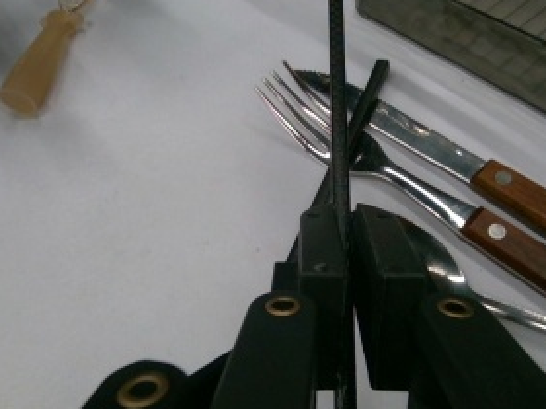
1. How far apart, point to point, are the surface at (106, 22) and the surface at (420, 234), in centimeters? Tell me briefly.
The surface at (106, 22) and the surface at (420, 234) are 23.6 cm apart.
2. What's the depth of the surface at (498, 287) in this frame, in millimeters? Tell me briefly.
Seen from the camera, the surface at (498, 287) lies at a depth of 140 mm.
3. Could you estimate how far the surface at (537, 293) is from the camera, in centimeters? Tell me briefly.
The surface at (537, 293) is at a depth of 13.6 cm.
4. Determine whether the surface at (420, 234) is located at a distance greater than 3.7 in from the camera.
yes
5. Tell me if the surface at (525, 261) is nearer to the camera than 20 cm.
yes
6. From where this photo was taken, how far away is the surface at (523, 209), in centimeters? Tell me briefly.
The depth of the surface at (523, 209) is 14.6 cm.
